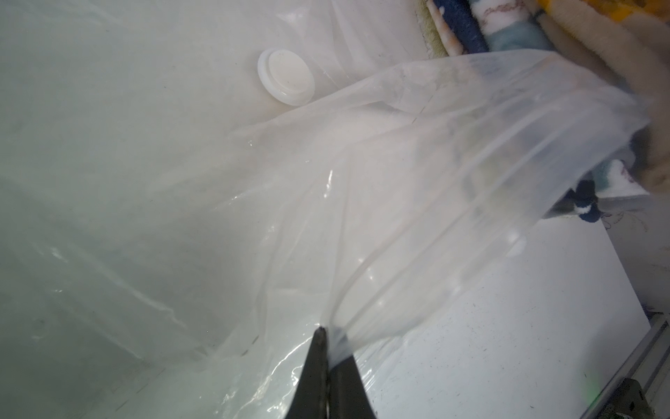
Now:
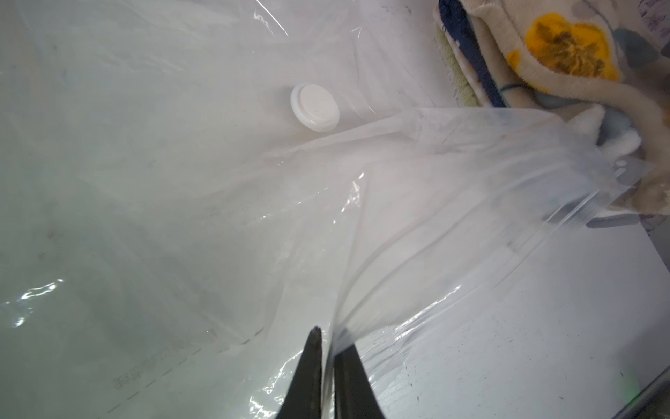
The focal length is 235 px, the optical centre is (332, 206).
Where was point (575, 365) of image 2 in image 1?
[545, 370]
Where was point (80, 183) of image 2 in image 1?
out of view
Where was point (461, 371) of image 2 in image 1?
[434, 390]
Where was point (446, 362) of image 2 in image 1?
[417, 381]
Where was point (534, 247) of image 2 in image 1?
[509, 246]
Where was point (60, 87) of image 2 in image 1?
out of view
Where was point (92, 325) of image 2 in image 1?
out of view
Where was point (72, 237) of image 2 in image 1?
out of view
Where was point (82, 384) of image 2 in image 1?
out of view
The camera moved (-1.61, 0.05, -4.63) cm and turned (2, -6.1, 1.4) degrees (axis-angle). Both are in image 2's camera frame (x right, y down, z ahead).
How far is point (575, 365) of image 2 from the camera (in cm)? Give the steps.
Match in image 1: (545, 370)
Lens distortion: small, but non-square pixels can throw off triangulation
Depth by eye ~ 28.6 cm
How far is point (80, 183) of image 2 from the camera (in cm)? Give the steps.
Match in image 1: out of view, so can't triangulate
Depth by eye ~ 18.7 cm
